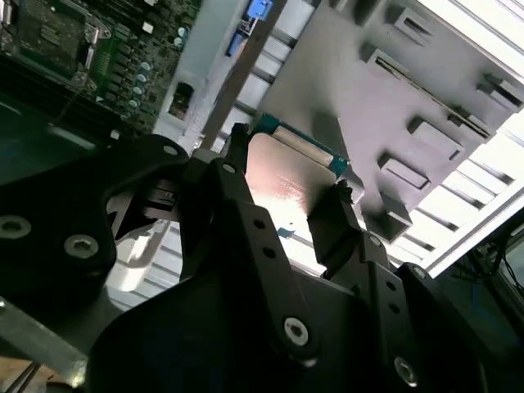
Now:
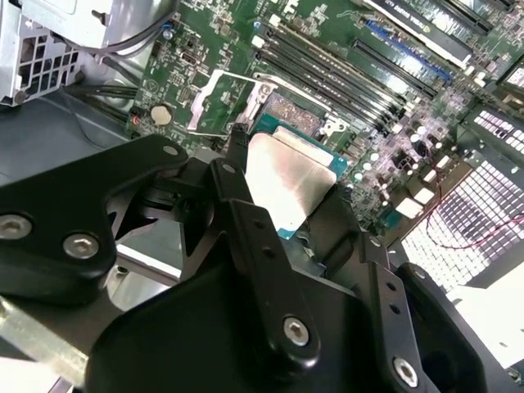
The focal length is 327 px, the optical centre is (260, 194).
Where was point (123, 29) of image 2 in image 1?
out of view
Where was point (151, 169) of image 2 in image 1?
on the gripper
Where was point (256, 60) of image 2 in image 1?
out of view
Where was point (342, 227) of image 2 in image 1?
on the gripper
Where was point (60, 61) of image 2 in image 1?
out of view
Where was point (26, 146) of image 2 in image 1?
out of view
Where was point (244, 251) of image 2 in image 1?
on the gripper
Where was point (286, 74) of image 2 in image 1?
out of view
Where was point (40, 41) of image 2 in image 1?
out of view
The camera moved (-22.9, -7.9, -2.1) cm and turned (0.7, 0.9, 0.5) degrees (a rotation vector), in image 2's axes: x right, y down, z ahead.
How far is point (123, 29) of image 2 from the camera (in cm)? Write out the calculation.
Same point in image 1: out of view, so can't triangulate
Estimated depth ≈ 28.8 cm
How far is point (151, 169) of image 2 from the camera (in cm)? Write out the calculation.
Same point in image 1: it moves with the camera, so can't triangulate
Estimated depth ≈ 9.2 cm
